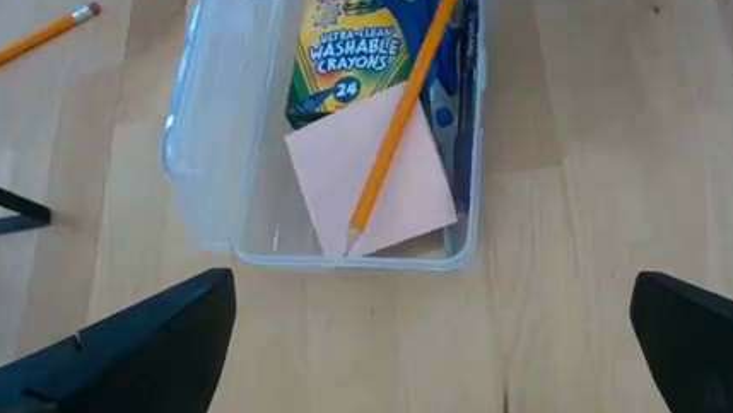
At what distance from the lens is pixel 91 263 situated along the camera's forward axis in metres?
0.347

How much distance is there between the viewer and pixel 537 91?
308mm

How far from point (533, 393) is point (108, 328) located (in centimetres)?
22.2

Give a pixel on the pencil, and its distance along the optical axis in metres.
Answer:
[412,89], 0.283 metres

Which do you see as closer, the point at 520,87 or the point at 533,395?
the point at 533,395

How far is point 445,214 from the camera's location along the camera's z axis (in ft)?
0.896

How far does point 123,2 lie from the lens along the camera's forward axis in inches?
16.62

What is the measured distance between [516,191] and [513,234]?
0.078ft

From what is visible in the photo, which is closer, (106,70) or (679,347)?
(679,347)

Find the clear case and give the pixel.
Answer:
(209,152)

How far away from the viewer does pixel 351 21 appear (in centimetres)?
31.9

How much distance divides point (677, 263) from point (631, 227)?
0.087ft

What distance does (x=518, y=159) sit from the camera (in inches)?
11.71

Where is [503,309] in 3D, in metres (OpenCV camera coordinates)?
(0.068, 0.051, 0.273)

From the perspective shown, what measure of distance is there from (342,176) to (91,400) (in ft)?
0.760

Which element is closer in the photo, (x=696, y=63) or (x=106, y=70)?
(x=696, y=63)

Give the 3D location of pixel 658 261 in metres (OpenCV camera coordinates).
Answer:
(0.141, 0.027, 0.261)

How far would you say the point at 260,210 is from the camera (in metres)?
0.328

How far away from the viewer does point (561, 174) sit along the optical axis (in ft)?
0.945
